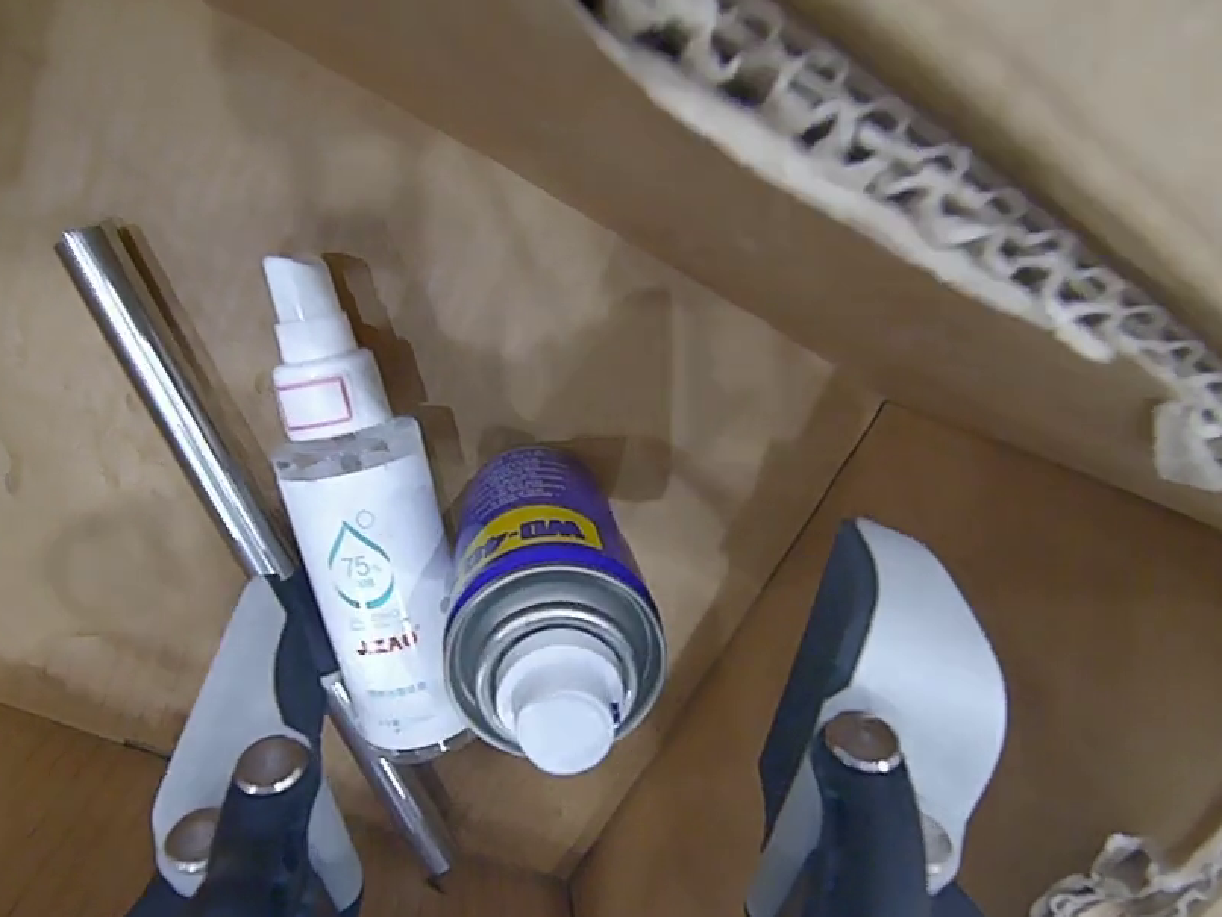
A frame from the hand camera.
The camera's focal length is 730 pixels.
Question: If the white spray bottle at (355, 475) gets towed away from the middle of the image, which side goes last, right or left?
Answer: right

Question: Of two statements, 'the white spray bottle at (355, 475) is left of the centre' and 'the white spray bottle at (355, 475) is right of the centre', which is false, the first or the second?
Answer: the second

